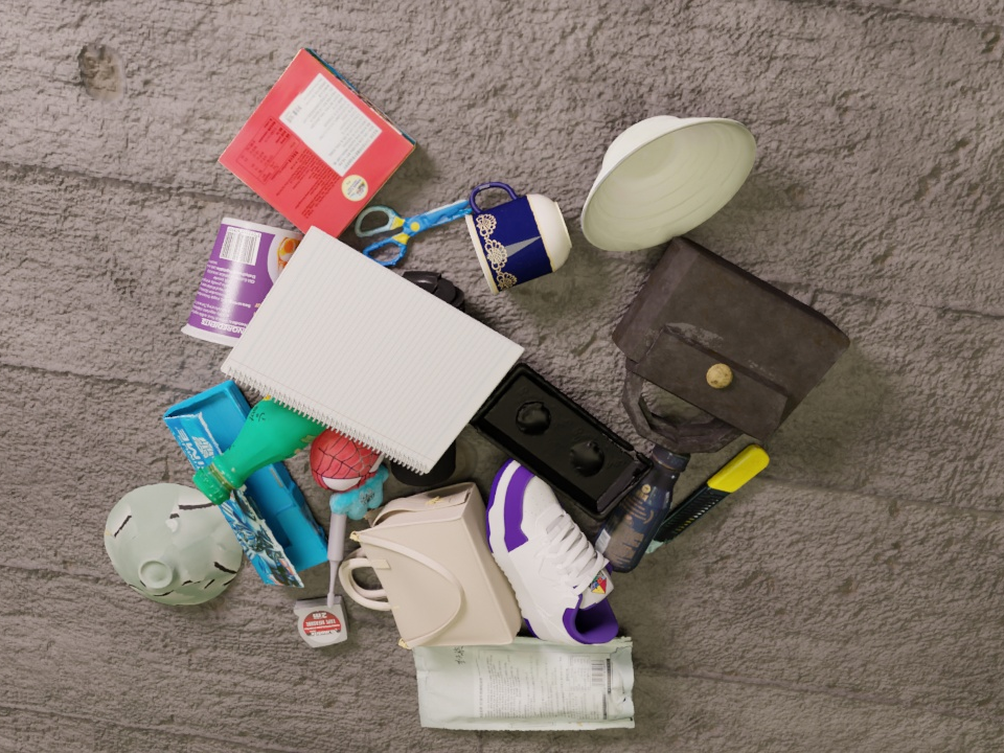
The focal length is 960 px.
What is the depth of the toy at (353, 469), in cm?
106.4
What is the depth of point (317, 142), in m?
0.948
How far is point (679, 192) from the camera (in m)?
0.894
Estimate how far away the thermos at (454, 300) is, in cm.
102.4
